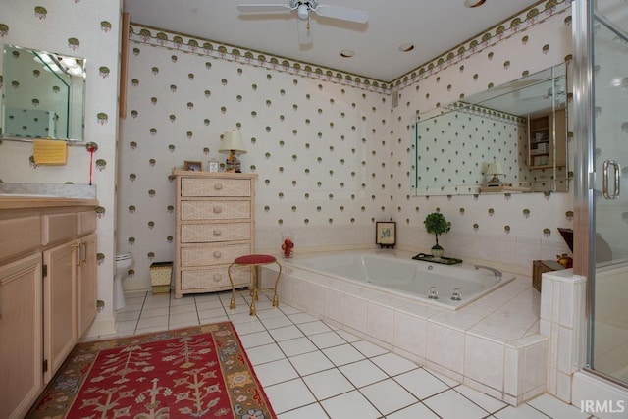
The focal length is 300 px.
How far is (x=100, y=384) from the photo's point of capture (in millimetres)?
1558

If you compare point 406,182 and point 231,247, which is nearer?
point 231,247

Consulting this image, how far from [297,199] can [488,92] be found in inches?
92.8

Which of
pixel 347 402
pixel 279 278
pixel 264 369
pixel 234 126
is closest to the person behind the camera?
pixel 347 402

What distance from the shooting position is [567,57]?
2428mm

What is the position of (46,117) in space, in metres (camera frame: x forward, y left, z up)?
(2.03, 1.83, 0.63)

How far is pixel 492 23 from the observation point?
9.50 ft

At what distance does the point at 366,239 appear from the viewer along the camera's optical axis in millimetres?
4223

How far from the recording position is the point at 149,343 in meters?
2.00

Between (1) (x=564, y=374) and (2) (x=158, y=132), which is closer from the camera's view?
(1) (x=564, y=374)

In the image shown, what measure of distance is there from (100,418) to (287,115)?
3.26 metres

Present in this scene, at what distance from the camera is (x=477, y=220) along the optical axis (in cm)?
311

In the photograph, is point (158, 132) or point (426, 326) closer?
point (426, 326)

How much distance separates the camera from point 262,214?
11.8 feet

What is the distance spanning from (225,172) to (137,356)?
177 centimetres

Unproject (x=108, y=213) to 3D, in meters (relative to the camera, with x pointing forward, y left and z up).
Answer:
(2.17, 1.50, -0.03)

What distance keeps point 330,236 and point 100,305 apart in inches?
100

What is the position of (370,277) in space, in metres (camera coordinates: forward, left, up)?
(3.46, -0.66, -0.79)

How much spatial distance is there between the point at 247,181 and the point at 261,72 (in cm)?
143

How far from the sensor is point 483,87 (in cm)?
307

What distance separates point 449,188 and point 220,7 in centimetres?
299

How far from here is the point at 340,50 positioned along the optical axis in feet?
11.4

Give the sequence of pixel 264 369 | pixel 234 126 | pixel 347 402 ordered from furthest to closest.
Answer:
pixel 234 126 → pixel 264 369 → pixel 347 402
